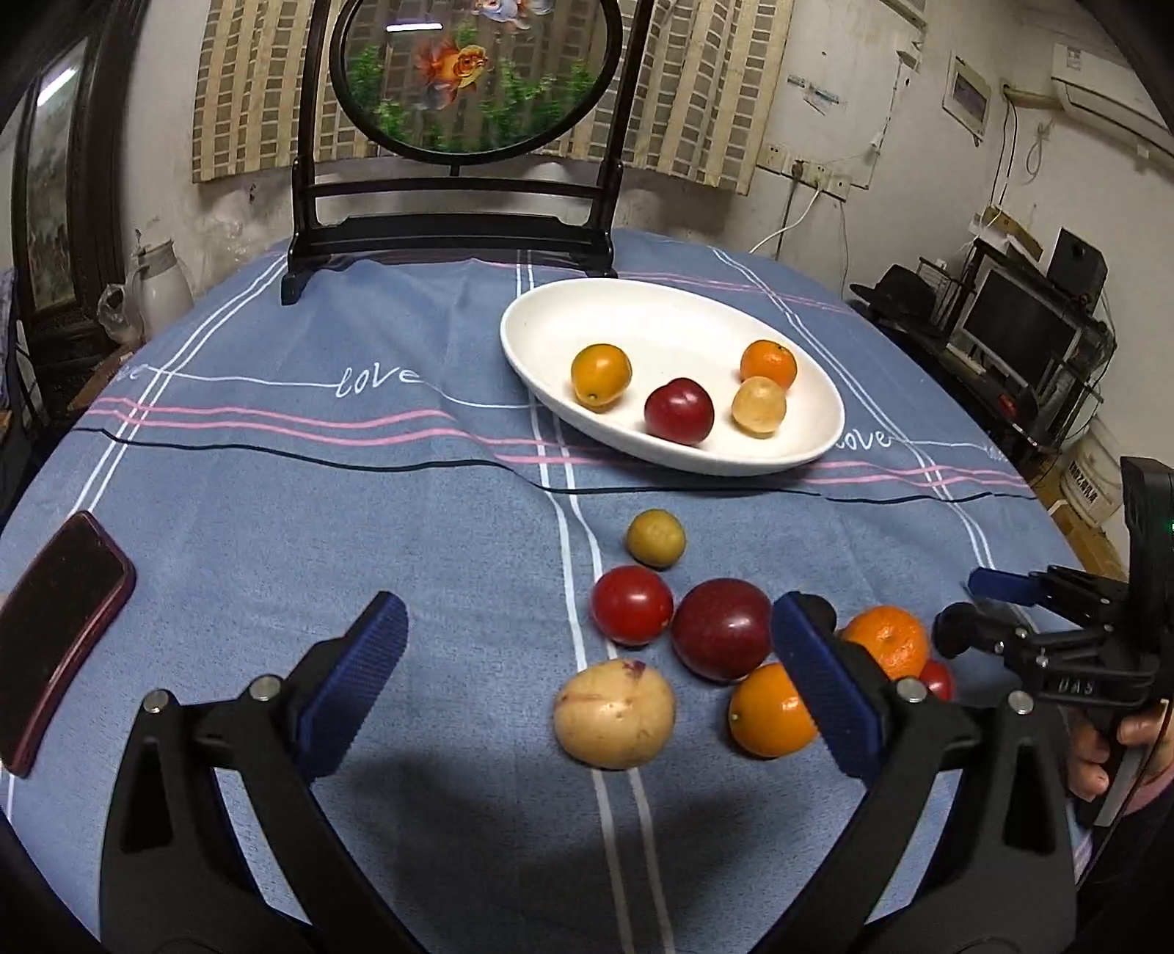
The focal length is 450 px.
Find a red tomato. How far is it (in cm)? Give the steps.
Location: (632, 604)
Edge pixels: (600, 633), (661, 579)
Size in pixels = sqrt((661 - 600)^2 + (633 - 579)^2) = 81 px
True size: about 3.2 cm
Depth = focal length * true size / size in pixels = 450 * 3.2 / 81 = 17.8 cm
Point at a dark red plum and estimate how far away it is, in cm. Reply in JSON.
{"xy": [721, 628], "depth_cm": 15.1}
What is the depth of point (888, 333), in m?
1.12
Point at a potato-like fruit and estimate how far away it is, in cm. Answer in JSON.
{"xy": [615, 714], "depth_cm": 12.6}
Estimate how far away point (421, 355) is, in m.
0.31
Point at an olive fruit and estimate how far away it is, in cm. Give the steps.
Location: (655, 538)
Edge pixels: (629, 525), (684, 552)
Size in pixels = sqrt((684 - 629)^2 + (552 - 525)^2) = 61 px
True size: about 2.8 cm
Depth = focal length * true size / size in pixels = 450 * 2.8 / 61 = 20.7 cm
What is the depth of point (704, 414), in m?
0.24
